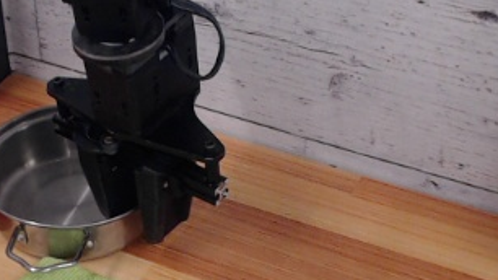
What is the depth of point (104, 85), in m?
0.432
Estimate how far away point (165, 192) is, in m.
0.452
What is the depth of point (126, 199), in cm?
50.4
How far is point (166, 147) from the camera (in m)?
0.436
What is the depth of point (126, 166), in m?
0.492
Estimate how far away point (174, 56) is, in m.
0.437
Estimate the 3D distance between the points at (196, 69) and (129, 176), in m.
0.071
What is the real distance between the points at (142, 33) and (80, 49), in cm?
2.7
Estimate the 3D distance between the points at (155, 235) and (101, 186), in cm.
3.6
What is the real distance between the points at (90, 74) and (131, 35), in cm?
3.4
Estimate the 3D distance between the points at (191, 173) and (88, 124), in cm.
6.0
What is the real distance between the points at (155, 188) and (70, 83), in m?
0.069
